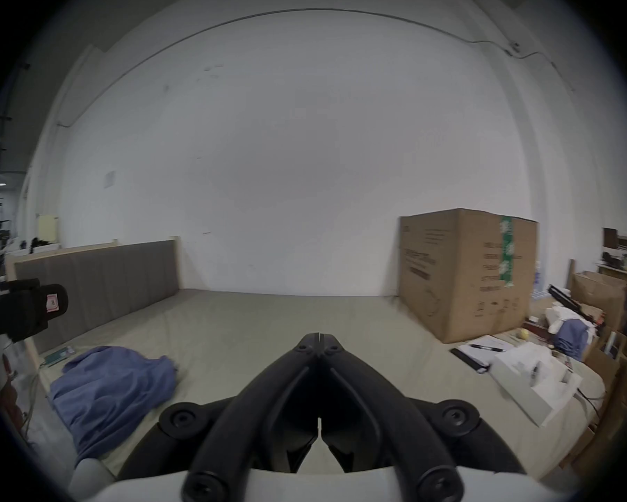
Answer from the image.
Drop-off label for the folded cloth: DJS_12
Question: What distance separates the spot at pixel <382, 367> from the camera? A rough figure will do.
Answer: 50 cm or so.

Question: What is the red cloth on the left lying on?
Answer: The cloth is blue, not red; it's on the pale flat surface.

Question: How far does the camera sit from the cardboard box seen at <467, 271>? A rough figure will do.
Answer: 55 cm.

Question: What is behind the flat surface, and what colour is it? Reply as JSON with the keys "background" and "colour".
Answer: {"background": "wall", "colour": "white"}

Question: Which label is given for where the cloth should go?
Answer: The cloth should go to DJS_12.

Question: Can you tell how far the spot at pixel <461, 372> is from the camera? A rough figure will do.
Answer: 41 cm.

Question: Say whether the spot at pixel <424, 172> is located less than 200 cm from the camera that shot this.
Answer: yep

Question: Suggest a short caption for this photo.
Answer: Gripper facing a mostly clear bed-like surface

